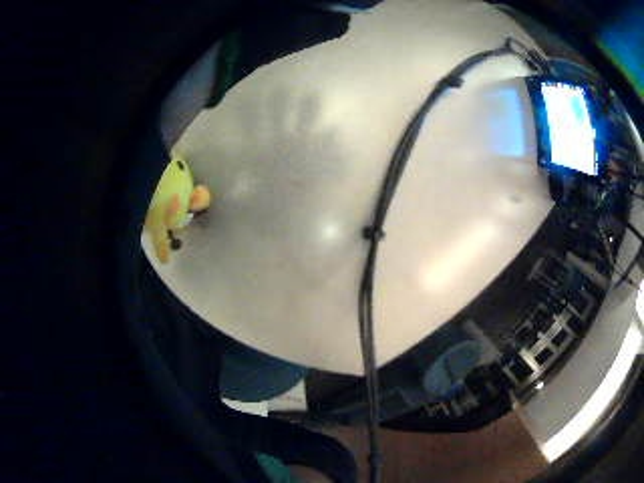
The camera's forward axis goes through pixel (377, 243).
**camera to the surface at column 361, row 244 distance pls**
12.1 cm

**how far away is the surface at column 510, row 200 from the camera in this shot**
14.5 cm

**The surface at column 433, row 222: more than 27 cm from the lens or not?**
nope

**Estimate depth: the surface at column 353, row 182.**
10.2 cm

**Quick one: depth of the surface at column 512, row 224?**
16.3 cm

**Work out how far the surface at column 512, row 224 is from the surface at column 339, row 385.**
161.2 cm

